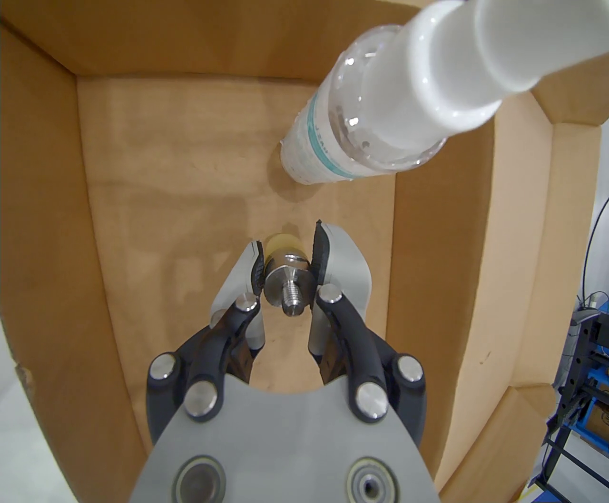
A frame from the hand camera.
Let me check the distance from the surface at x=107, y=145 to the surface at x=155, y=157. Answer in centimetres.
2.6 cm

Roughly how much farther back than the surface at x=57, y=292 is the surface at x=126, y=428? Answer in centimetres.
4.5 cm

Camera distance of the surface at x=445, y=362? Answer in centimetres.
14.2 cm

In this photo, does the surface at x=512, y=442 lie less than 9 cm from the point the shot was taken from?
no

